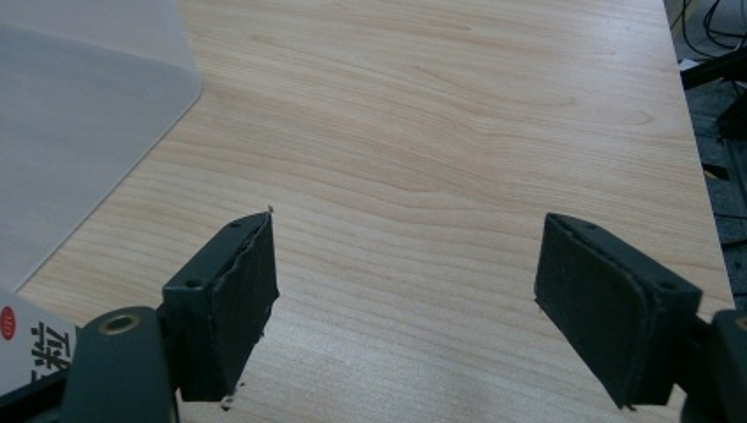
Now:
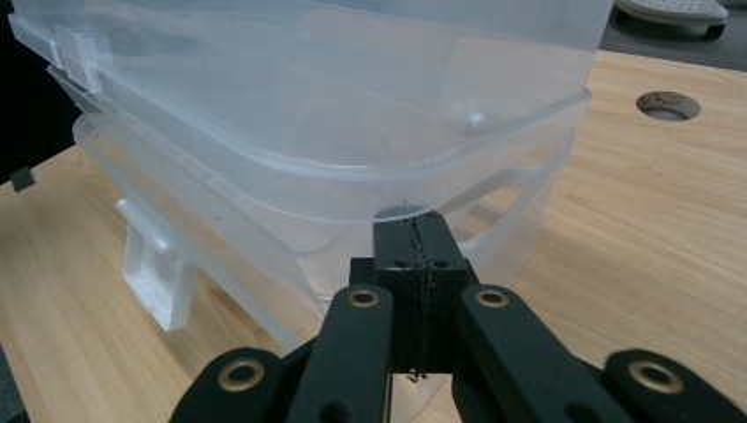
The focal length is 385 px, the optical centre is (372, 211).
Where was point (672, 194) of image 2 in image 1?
[354, 23]
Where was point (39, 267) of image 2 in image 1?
out of view
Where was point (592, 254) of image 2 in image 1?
[267, 84]
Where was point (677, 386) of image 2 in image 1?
on the gripper
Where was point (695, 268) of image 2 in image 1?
[362, 79]
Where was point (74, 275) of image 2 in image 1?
out of view
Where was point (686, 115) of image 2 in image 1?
out of view
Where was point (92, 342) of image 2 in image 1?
out of view
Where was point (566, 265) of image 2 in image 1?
[237, 98]
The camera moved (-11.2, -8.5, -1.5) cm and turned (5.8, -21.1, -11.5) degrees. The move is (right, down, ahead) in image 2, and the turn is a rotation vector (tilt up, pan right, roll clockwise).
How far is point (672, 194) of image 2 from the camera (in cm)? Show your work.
Match in image 1: (354, 23)
Lens distortion: small
With the camera's turn undone = (354, 23) rotated by (-5.8, 21.1, 11.5) degrees = (533, 73)
Parallax in x = 533 - 672 = -139 px
Pixels from centre = 533 - 372 = 161 px
Depth = (focal length · move right - pixels from centre · move ahead) / parallax = (385 · (-11.2) - 161 · (-1.5)) / (-139) = (-4312 - (-241.5)) / (-139) = -4070.5 / (-139) = 29.3 cm
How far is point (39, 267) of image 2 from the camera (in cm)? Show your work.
Match in image 1: out of view, so can't triangulate
Depth by eye ≈ 34.1 cm
